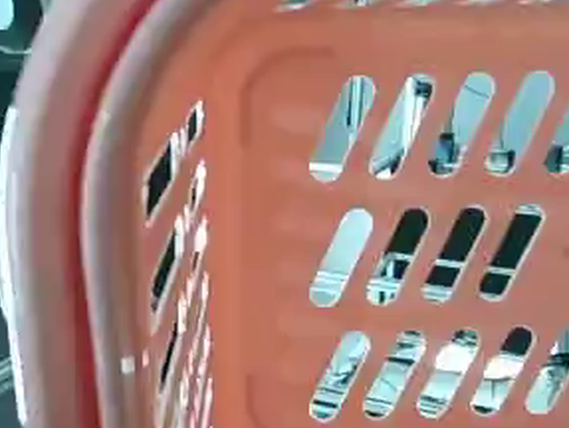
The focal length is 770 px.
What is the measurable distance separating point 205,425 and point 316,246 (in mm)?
65

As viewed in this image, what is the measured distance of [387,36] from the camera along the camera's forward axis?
0.228m

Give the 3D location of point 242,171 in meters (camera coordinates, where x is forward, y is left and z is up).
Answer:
(0.231, 0.013, 0.013)

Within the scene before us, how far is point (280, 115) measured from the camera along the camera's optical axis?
22.9cm

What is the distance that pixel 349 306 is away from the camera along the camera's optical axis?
250 millimetres

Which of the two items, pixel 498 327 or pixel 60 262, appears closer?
pixel 60 262

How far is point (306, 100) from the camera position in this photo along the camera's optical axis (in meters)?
0.230

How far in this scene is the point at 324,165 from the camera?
0.237 metres

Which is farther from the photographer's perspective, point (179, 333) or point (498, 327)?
point (498, 327)

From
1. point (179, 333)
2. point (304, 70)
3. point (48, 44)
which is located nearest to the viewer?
point (48, 44)

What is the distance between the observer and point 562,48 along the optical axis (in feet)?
0.759

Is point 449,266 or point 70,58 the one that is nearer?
point 70,58

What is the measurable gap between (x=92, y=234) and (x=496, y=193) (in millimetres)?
176

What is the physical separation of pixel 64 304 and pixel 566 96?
0.189m

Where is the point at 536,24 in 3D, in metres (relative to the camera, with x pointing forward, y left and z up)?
(0.229, -0.073, 0.055)

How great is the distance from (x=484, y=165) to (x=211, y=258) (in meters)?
0.088

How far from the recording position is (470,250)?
0.247m

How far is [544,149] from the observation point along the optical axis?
9.42 inches

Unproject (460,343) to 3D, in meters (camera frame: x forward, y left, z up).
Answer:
(0.255, -0.057, -0.042)

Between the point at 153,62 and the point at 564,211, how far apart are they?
0.188 metres

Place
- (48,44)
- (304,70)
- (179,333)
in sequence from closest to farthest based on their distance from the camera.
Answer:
(48,44) < (179,333) < (304,70)

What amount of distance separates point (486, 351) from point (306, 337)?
2.33 inches

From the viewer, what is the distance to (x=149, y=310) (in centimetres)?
9.8
